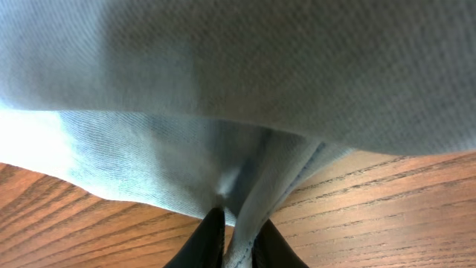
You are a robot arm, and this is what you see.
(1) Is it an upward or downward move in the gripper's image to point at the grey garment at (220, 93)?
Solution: Up
